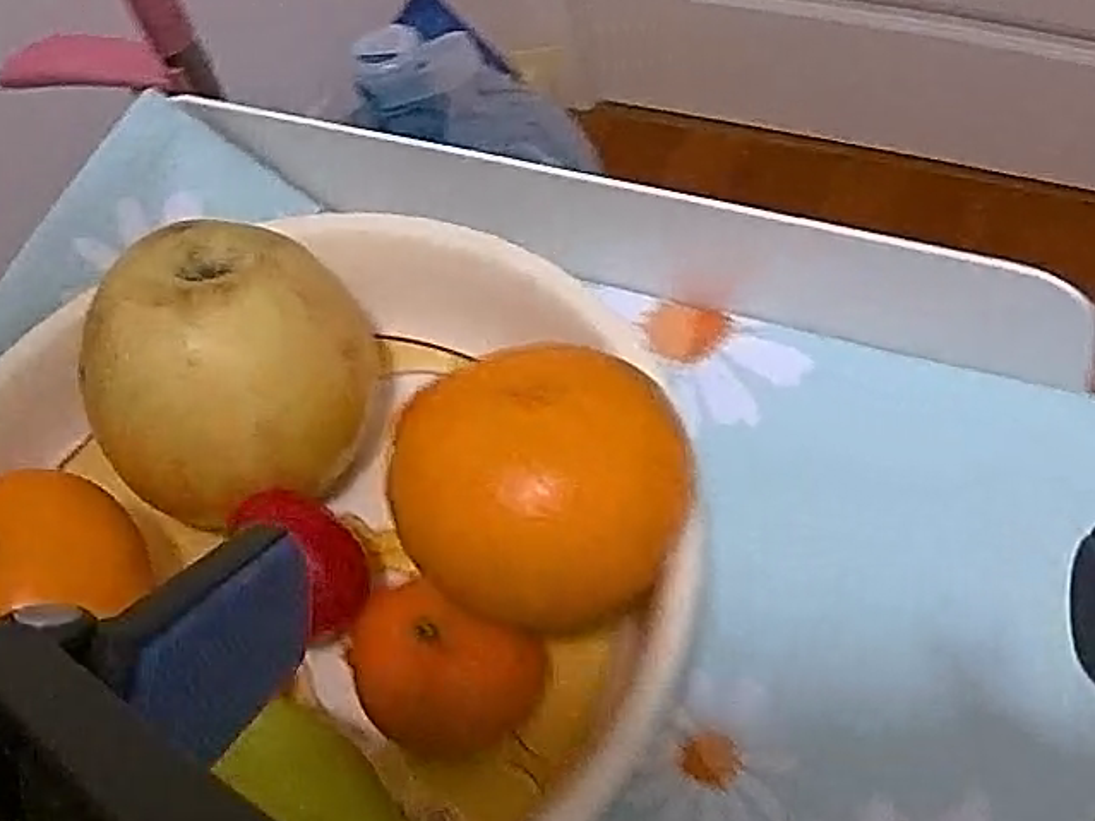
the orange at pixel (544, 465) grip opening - 6 centimetres
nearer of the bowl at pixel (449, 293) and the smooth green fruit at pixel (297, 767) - the smooth green fruit
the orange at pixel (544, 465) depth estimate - 23 centimetres
